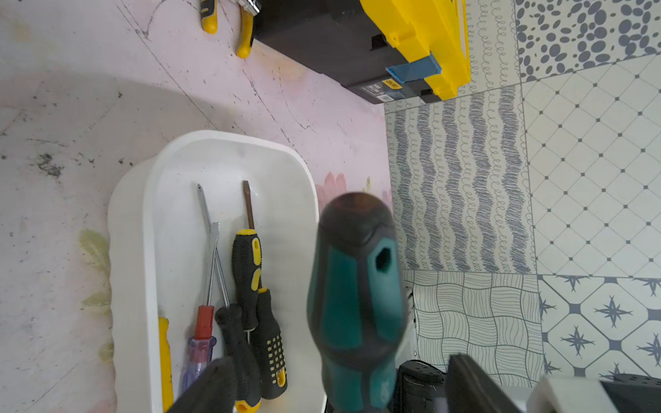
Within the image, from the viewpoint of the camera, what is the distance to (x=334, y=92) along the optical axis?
48.9cm

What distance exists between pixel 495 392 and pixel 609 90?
0.690 meters

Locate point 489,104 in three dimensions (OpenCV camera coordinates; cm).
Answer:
(33.3, -20.0, 64.4)

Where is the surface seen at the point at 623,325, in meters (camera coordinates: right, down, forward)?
(0.534, 0.202, 0.563)

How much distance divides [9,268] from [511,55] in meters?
0.762

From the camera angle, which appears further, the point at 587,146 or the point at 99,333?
the point at 587,146

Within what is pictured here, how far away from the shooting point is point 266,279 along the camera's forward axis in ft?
1.090

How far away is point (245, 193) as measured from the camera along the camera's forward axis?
31.2 cm

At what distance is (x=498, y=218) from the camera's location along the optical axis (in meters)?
0.655

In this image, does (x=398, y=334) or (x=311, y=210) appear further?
(x=311, y=210)

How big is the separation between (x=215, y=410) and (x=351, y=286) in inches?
1.82

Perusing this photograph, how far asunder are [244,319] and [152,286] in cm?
13.3

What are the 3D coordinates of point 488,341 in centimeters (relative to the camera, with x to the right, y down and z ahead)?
(34.7, 27.7, 69.3)

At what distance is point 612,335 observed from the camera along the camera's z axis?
57.3 centimetres

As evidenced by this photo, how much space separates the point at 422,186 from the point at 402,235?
0.410ft

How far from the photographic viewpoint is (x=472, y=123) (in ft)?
2.179

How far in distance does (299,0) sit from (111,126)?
0.632ft

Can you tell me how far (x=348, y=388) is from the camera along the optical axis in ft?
0.328

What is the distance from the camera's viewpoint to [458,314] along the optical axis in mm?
721

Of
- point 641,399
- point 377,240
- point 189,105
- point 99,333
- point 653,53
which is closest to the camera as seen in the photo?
point 377,240

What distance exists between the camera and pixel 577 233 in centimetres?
58.4

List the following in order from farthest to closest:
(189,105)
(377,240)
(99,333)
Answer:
(189,105), (99,333), (377,240)
